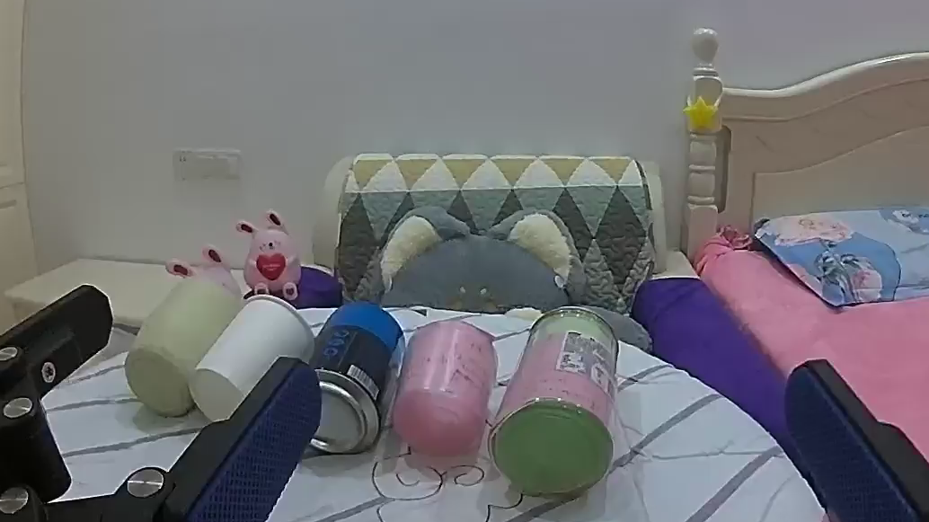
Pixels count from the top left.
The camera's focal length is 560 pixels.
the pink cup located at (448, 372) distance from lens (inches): 12.3
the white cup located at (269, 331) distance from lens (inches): 13.5
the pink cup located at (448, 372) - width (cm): 5.4
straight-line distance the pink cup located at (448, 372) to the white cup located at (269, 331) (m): 0.139
